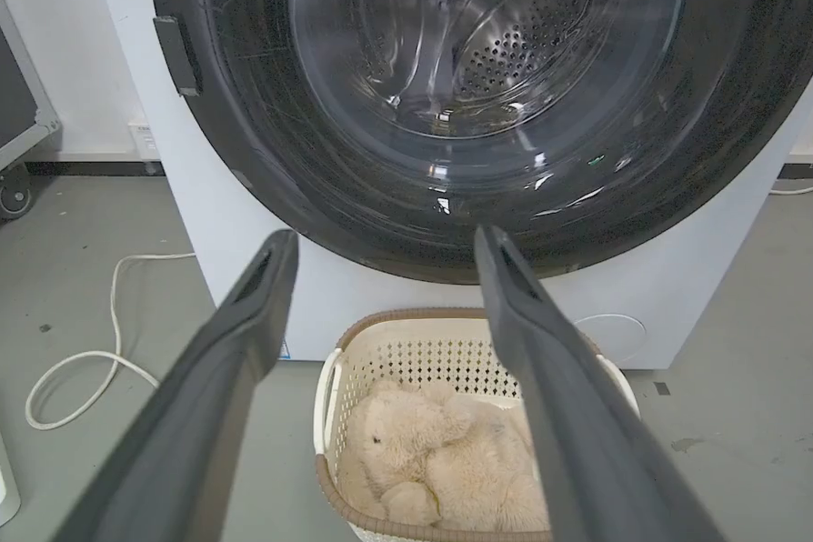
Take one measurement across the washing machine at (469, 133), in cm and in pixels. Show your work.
Physical size ≈ 59.3 cm
Opposite edges: (153, 133), (796, 133)
Size in pixels = 796 - 153 = 643 px
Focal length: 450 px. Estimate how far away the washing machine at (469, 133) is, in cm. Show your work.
Distance = focal length * physical size / size in pixels = 450 * 59.3 / 643 = 41.5 cm
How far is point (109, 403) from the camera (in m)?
0.63
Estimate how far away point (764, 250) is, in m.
0.83
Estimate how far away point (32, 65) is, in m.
0.96
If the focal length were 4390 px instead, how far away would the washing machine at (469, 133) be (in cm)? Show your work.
Distance = focal length * physical size / size in pixels = 4390 * 59.3 / 643 = 404.9 cm
